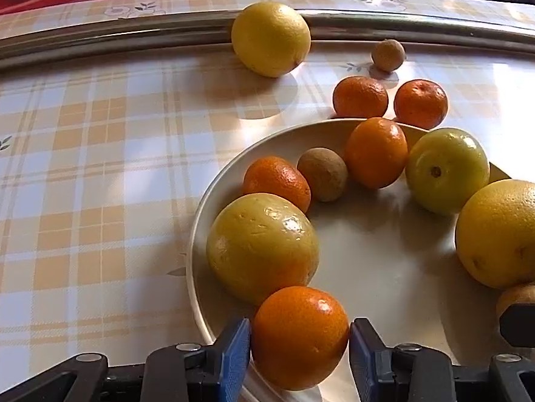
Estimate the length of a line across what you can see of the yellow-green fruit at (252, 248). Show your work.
True span ≈ 4.5 cm
Endpoints: (210, 267), (311, 224)
Span in pixels = √((311 - 210)² + (267 - 224)²) = 110 px
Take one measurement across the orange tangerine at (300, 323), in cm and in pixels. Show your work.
True span ≈ 3.5 cm
Endpoints: (300, 286), (300, 390)
Span in pixels = 390 - 286 = 104 px
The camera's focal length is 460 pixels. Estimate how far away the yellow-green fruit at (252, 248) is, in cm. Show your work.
Depth = focal length × true span / span in pixels = 460 × 4.5 / 110 = 18.8 cm
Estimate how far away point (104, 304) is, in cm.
19.6
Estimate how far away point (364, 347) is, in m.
0.120
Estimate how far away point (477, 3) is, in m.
0.547
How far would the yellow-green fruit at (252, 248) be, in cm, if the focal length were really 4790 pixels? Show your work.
Depth = focal length × true span / span in pixels = 4790 × 4.5 / 110 = 196.0 cm
